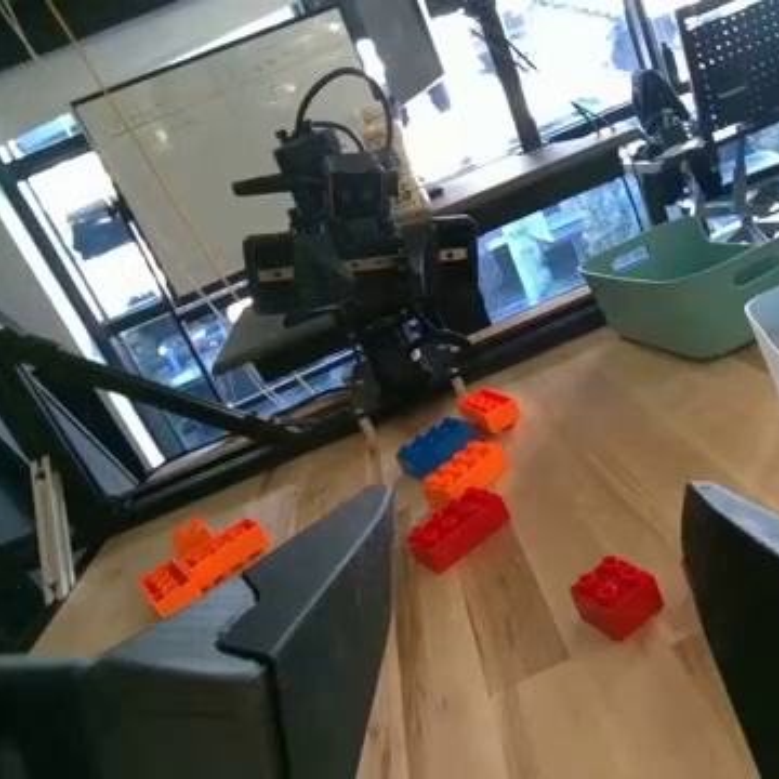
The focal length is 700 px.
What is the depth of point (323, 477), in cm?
67.2
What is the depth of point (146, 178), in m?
3.00
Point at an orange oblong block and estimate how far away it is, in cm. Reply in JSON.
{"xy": [474, 466], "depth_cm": 53.4}
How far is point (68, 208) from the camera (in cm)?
308.5
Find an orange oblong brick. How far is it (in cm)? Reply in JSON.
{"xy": [490, 407], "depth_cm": 61.6}
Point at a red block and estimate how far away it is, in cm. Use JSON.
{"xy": [619, 602], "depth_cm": 33.8}
